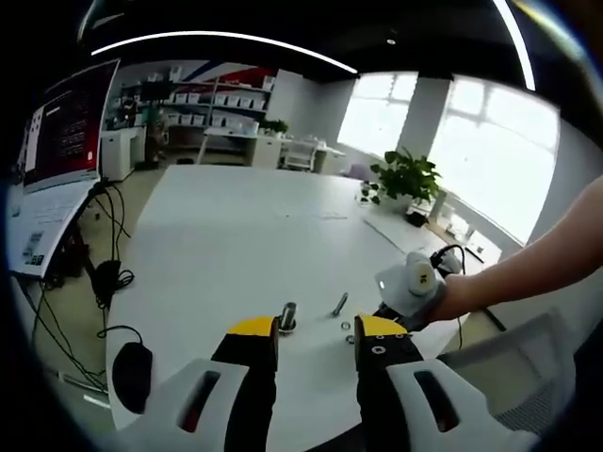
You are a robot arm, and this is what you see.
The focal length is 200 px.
- What depth would a depth sensor at the camera report for the point at (x=377, y=148)?
A) 3472 millimeters
B) 7102 millimeters
- A
- Compute the depth of the point at (x=442, y=236) in camera coordinates.
A) 345 millimeters
B) 565 millimeters
C) 210 millimeters
D) 928 millimeters
- D
- From this vantage point, how far off is the point at (x=254, y=242)?
A) 502 millimeters
B) 853 millimeters
- A
